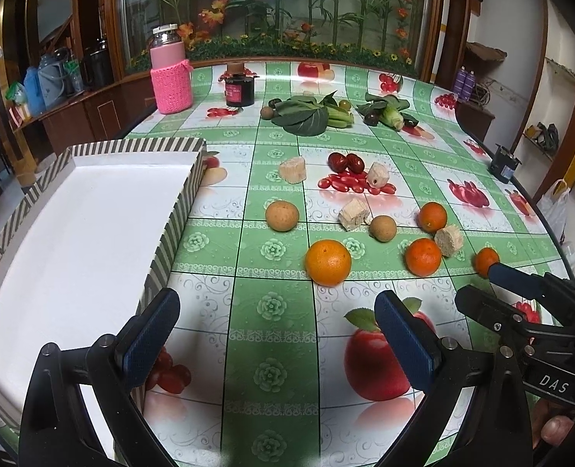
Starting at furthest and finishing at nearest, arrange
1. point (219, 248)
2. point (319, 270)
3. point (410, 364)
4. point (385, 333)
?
point (219, 248) → point (319, 270) → point (385, 333) → point (410, 364)

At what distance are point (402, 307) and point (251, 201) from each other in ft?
0.572

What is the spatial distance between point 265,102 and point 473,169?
1.416 ft

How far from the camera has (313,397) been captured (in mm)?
120

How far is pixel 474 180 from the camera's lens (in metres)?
0.310

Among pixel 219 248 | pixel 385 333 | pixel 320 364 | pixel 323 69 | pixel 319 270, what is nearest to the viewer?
pixel 385 333

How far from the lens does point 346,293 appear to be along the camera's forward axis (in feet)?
0.559

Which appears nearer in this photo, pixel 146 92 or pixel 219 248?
pixel 219 248

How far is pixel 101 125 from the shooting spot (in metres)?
0.948

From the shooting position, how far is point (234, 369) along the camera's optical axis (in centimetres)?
12.9

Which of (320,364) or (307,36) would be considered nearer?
(320,364)

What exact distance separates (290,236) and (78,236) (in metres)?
0.214

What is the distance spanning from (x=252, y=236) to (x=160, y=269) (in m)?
0.083

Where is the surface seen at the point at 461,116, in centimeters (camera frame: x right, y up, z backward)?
(112.0, 72.9, -107.5)

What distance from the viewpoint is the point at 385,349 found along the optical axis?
14.1cm

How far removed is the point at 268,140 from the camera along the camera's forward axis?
0.313 meters

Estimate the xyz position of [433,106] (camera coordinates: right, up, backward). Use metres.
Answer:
(0.408, 0.346, -0.497)

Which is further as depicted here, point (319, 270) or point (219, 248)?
point (219, 248)

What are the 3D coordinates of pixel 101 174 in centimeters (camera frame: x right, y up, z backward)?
(-24.1, 7.5, -23.2)

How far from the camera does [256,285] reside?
0.559 ft

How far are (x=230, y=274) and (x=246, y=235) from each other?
4.0 centimetres

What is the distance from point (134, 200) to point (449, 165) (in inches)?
18.09

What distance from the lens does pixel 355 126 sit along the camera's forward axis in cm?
37.4
